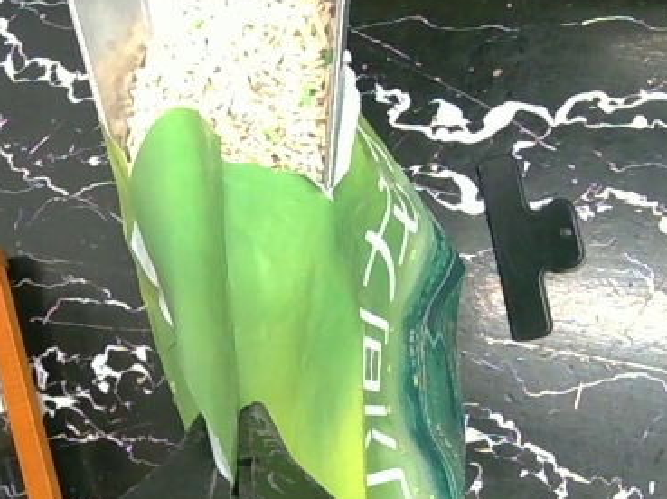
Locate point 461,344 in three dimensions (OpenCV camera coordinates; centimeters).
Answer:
(7.0, 5.3, 39.9)

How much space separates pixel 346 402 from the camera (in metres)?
0.18

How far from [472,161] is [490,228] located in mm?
40

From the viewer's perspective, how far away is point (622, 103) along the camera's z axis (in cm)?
40.5

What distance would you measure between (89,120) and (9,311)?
13.7 centimetres

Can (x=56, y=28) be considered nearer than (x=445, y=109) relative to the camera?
No

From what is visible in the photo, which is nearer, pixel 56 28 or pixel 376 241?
pixel 376 241

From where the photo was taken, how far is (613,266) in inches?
15.46

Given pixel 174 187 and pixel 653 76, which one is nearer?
pixel 174 187

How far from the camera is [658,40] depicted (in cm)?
40.7

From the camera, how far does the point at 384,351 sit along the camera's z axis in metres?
0.23

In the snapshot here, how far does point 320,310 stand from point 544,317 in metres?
0.25

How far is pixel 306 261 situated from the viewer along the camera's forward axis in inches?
6.76

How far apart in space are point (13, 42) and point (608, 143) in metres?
0.39

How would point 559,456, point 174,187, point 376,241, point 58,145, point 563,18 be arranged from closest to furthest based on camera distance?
1. point 174,187
2. point 376,241
3. point 559,456
4. point 563,18
5. point 58,145

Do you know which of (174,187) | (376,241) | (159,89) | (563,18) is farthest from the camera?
(563,18)

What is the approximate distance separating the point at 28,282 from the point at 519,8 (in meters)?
0.34

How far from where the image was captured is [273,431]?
12.2 centimetres

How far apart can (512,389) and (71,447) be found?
27.5cm

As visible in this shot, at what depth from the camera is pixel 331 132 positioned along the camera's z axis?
190 millimetres

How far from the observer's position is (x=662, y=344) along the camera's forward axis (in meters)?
0.38

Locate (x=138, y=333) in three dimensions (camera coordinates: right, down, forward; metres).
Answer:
(-0.124, 0.053, 0.435)

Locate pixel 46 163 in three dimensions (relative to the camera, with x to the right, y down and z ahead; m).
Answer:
(-0.194, -0.058, 0.464)
